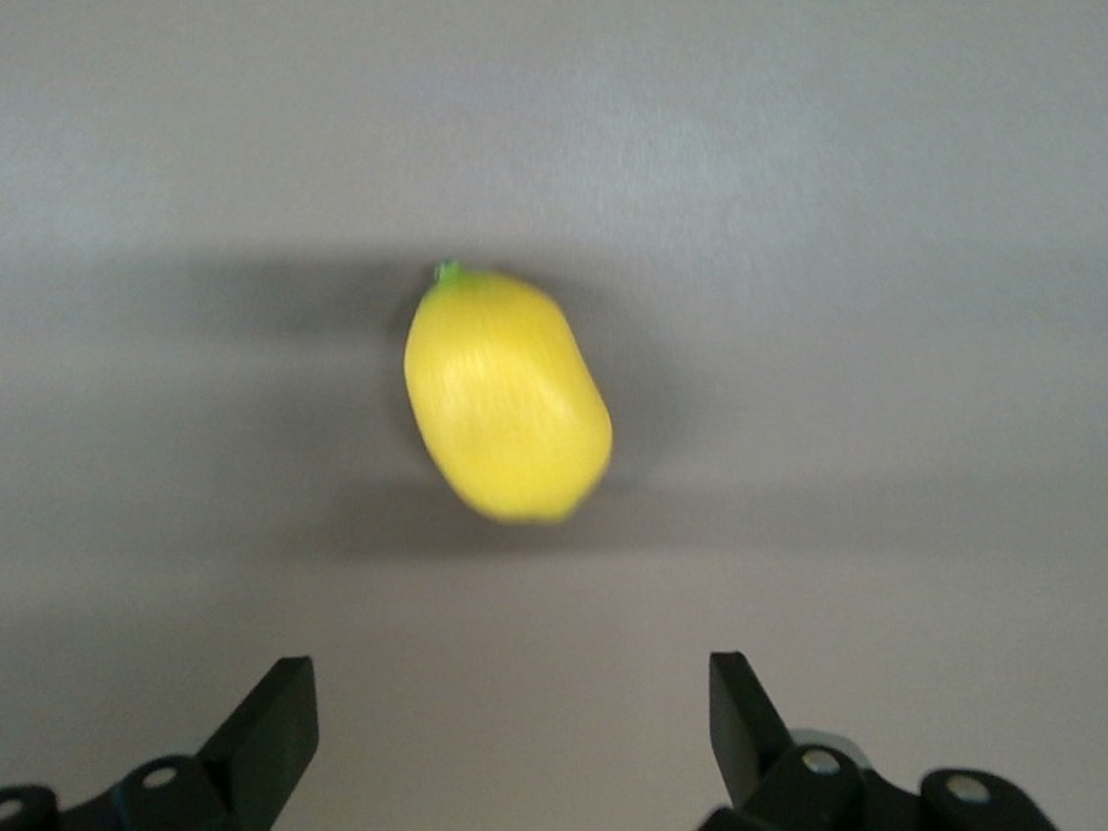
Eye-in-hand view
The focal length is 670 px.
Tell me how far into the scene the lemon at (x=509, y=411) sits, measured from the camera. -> 21.4 cm
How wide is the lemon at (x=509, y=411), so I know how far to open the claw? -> 6.0 cm
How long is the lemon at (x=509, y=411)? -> 10.1 cm
